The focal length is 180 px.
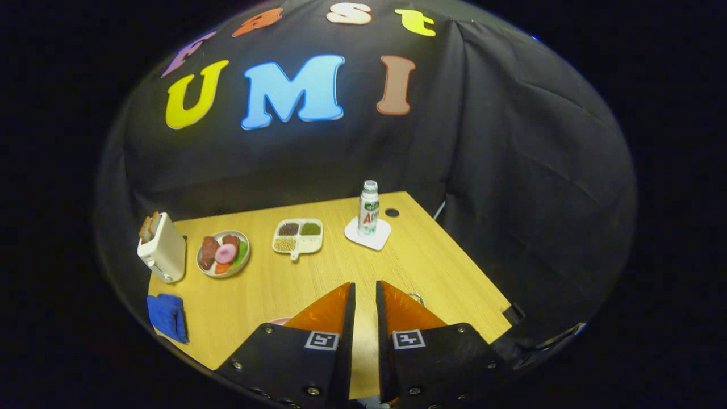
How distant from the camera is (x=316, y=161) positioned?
0.634 metres

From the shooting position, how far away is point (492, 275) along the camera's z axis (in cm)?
71.4

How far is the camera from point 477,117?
596 mm

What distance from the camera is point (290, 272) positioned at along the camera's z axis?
425 millimetres

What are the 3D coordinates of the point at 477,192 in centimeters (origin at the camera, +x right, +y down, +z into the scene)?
(50.8, -7.9, 74.2)

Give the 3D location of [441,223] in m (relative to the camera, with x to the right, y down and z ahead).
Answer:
(0.426, 0.106, 1.009)

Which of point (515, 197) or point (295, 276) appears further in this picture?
point (515, 197)

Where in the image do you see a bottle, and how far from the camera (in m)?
(368, 208), 0.533 m

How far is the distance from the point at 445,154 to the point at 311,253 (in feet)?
2.474

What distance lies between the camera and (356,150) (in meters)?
0.668

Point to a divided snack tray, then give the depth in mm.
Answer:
[297, 236], 539 mm

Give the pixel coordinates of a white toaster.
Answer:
(162, 248)

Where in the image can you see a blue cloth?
(168,316)

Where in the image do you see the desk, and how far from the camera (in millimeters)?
[421,267], 501 millimeters

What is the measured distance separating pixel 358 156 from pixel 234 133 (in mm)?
479

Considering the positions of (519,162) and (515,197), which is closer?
(519,162)

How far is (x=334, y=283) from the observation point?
1.384 feet

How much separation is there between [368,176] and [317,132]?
0.310 m

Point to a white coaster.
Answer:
(378, 240)

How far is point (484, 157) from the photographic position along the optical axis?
0.648m

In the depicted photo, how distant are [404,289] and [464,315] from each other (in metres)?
0.191

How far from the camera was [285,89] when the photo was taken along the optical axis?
0.412 metres

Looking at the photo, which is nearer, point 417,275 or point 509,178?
point 417,275
